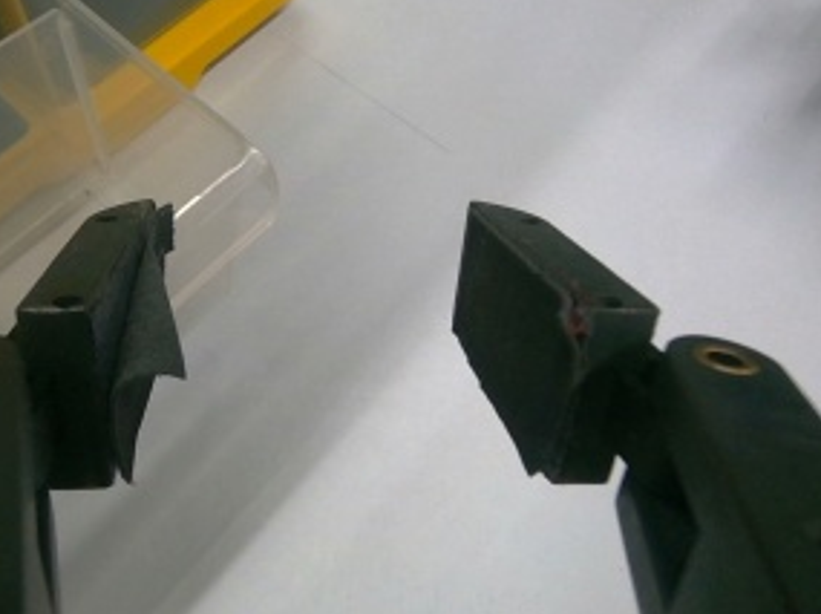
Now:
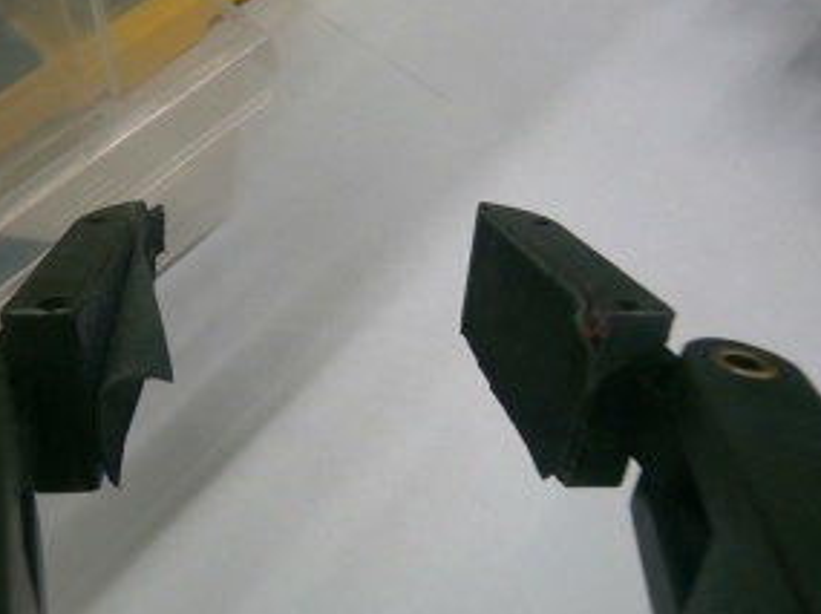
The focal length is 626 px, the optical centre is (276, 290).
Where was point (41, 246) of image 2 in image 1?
hidden
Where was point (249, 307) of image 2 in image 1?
[248, 388]
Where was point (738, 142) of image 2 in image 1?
[747, 193]
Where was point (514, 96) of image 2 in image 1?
[517, 147]
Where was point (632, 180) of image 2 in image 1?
[639, 237]
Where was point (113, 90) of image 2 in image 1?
[102, 160]
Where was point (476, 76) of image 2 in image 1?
[479, 125]
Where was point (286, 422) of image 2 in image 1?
[289, 514]
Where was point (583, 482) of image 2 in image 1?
on the gripper
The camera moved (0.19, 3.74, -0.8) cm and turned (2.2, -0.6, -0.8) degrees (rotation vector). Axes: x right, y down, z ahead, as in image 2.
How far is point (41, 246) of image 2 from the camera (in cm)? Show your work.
In image 1: hidden, so can't triangulate
Depth by eye ~ 13.2 cm
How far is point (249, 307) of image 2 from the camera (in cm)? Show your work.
In image 1: (248, 388)
Lens distortion: small
Corrected for the turn = (248, 388) rotated by (-2.2, 0.6, 0.8) degrees = (253, 412)
Shift in y = 412 - 307 = 105 px
Pixels from centre = 412 - 290 = 122 px
Depth = (focal length * move down - pixels from centre * move ahead) / shift = (626 * 3.74 - 122 * (-0.8)) / 105 = (2341.24 - (-97.6)) / 105 = 2438.84 / 105 = 23.2 cm
